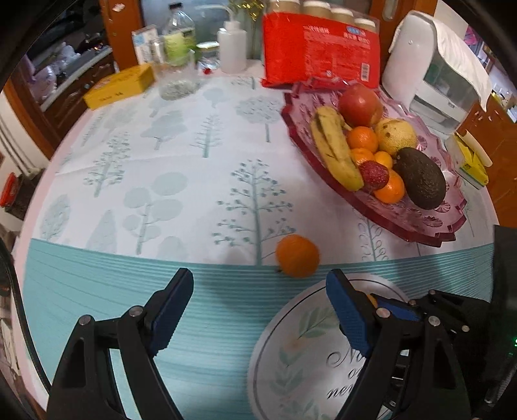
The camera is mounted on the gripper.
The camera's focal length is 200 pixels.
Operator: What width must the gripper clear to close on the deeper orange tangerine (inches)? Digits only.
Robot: 1.5
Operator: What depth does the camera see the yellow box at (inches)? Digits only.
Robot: 11.5
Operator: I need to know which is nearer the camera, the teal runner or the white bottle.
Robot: teal runner
